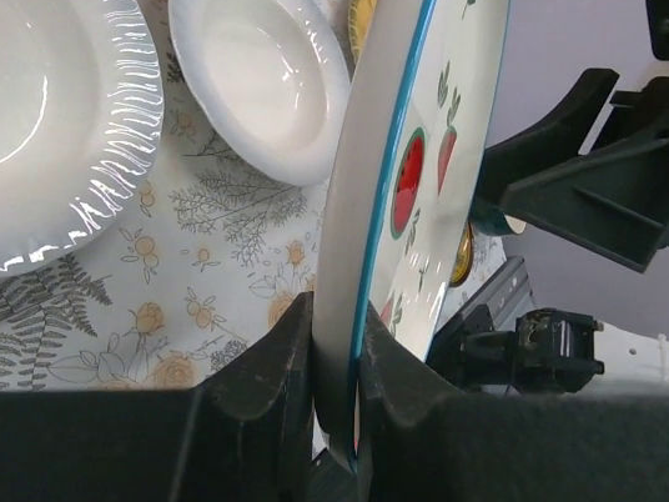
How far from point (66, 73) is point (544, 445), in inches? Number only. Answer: 11.6
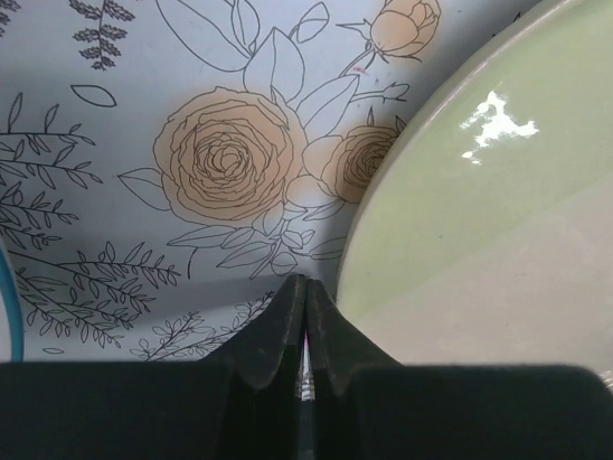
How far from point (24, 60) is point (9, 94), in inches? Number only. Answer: 0.3
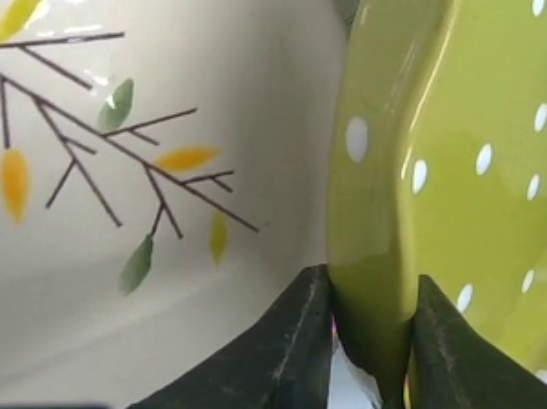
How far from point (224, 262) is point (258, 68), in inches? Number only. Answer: 1.9
